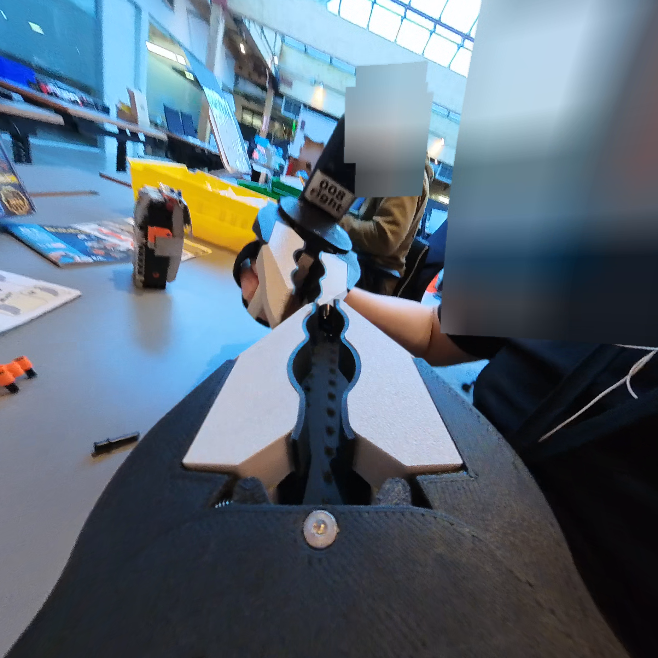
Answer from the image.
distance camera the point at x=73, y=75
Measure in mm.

I'd say 4292 mm.

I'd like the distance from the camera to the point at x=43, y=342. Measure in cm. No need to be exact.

Its depth is about 24 cm.

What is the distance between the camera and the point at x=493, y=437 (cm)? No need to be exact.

Roughly 7 cm.

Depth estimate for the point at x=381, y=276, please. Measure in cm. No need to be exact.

About 123 cm from the camera.

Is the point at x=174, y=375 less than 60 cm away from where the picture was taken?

Yes.

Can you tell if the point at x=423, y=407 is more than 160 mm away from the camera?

No.

